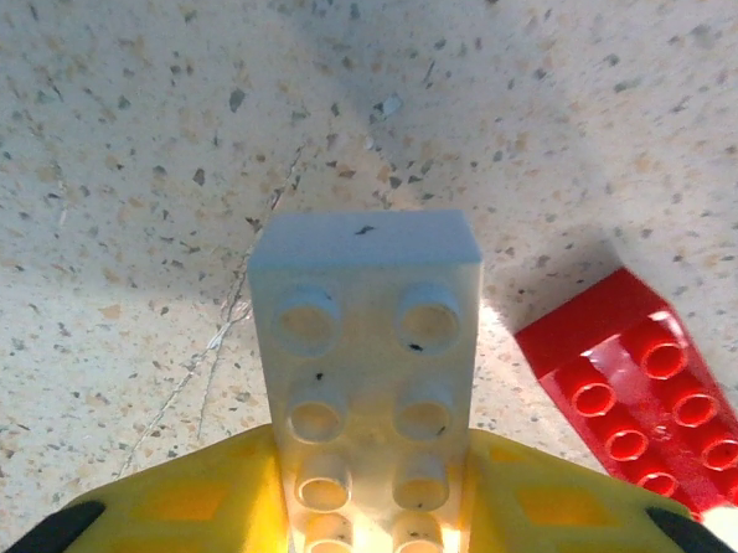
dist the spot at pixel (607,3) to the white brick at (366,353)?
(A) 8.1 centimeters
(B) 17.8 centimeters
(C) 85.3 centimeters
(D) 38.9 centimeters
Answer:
(A)
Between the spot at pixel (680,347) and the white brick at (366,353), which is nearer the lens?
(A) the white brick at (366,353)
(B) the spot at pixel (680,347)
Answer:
(A)
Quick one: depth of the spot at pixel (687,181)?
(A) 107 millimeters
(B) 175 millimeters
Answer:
(A)
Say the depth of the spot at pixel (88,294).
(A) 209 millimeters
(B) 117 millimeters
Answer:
(B)
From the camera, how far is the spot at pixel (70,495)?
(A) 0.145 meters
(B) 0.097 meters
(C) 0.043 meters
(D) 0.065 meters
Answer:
(A)
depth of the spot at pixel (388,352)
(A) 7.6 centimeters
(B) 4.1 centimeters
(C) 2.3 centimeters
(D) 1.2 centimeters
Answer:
(A)
